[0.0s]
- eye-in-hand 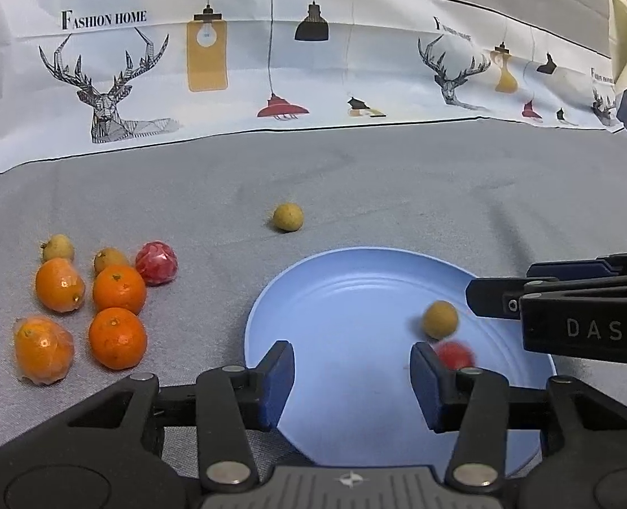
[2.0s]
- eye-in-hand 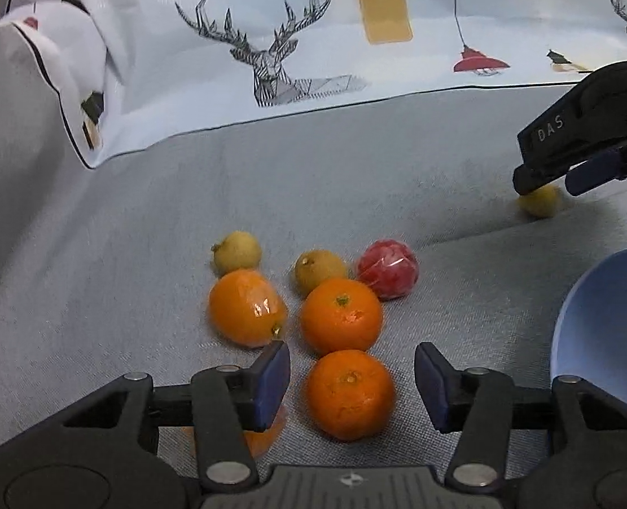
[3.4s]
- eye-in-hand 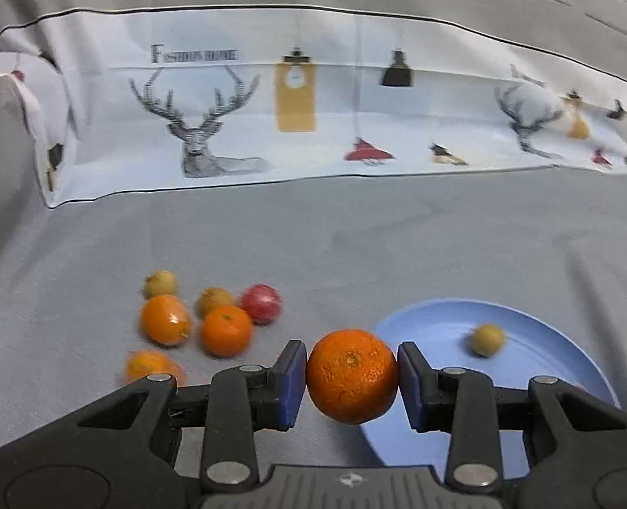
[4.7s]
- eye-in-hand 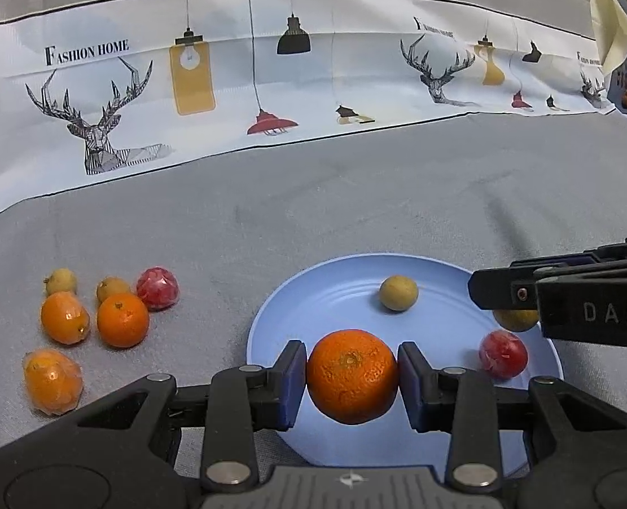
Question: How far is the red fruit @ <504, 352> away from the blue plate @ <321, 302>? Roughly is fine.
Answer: The direct distance between the red fruit @ <504, 352> and the blue plate @ <321, 302> works out to 13 cm.

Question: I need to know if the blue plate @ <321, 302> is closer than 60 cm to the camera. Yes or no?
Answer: Yes.

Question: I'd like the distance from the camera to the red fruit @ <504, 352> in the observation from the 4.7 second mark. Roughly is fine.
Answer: Looking through the camera, the red fruit @ <504, 352> in the observation from the 4.7 second mark is about 24 cm away.

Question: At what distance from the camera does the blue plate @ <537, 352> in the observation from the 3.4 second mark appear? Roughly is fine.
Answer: Seen from the camera, the blue plate @ <537, 352> in the observation from the 3.4 second mark lies at a depth of 30 cm.

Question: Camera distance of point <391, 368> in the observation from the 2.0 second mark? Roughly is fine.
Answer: The camera sees point <391, 368> in the observation from the 2.0 second mark at a depth of 19 cm.

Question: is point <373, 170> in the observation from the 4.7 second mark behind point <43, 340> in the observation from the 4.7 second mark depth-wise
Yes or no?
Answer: Yes.

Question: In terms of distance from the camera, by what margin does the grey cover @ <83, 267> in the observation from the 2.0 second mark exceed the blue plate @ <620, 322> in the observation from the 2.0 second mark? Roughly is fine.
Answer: Depth-wise, the grey cover @ <83, 267> in the observation from the 2.0 second mark exceeds the blue plate @ <620, 322> in the observation from the 2.0 second mark by 8 cm.

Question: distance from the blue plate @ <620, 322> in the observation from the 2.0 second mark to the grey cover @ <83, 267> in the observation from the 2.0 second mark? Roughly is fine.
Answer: Taking depth into account, the blue plate @ <620, 322> in the observation from the 2.0 second mark and the grey cover @ <83, 267> in the observation from the 2.0 second mark are 33 cm apart.

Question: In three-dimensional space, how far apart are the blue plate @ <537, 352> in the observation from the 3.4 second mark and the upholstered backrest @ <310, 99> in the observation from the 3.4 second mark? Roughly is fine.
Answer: The blue plate @ <537, 352> in the observation from the 3.4 second mark and the upholstered backrest @ <310, 99> in the observation from the 3.4 second mark are 49 cm apart.

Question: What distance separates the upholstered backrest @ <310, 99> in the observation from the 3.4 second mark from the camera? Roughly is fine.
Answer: The upholstered backrest @ <310, 99> in the observation from the 3.4 second mark sits 62 cm from the camera.

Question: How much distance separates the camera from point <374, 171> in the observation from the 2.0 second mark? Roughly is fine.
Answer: The distance between the lens and point <374, 171> in the observation from the 2.0 second mark is 31 cm.

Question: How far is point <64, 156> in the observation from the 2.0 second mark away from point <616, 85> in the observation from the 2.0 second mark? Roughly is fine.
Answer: The distance separating point <64, 156> in the observation from the 2.0 second mark and point <616, 85> in the observation from the 2.0 second mark is roughly 41 cm.

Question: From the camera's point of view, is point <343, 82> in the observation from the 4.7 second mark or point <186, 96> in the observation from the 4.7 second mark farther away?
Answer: From the camera's viewpoint, the farther of point <186, 96> in the observation from the 4.7 second mark and point <343, 82> in the observation from the 4.7 second mark is point <343, 82> in the observation from the 4.7 second mark.

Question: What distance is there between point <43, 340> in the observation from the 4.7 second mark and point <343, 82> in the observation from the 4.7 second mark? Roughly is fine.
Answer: The segment joining point <43, 340> in the observation from the 4.7 second mark and point <343, 82> in the observation from the 4.7 second mark has a length of 60 cm.

